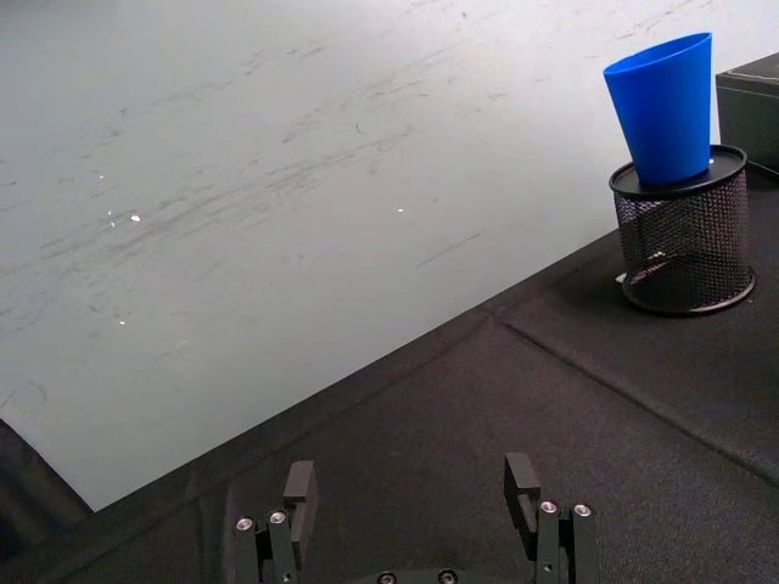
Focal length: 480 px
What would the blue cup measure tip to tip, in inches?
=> 3.7 inches
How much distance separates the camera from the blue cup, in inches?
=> 11.5 inches
